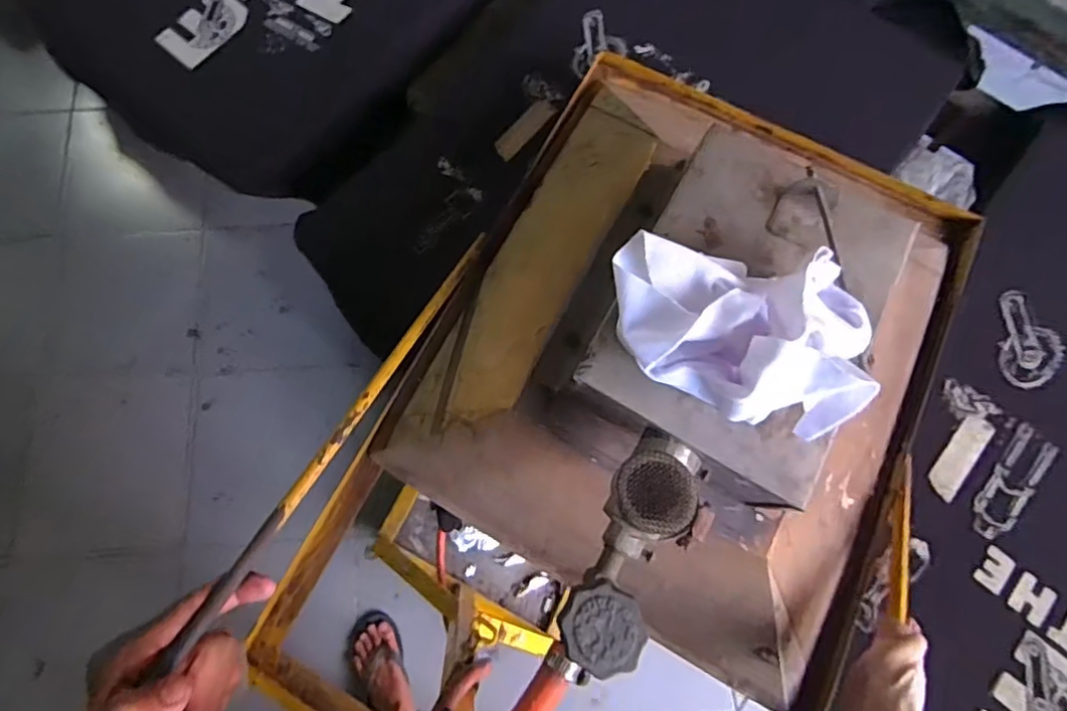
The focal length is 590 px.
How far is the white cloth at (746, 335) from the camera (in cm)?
31.6
